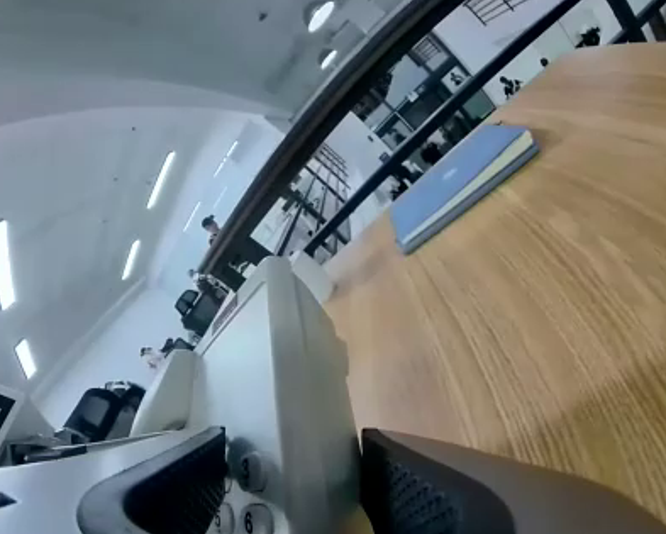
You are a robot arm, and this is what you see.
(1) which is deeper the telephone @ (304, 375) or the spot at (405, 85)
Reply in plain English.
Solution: That's the spot at (405, 85).
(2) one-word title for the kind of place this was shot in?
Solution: Office
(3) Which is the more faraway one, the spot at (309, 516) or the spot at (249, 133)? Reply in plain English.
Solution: It would be the spot at (249, 133).
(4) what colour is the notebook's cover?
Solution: blue
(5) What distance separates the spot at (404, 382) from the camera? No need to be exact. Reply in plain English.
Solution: It's about 213mm away.
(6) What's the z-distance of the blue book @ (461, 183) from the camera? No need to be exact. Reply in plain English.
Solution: Close to 314mm.
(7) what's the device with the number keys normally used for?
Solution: making phone calls
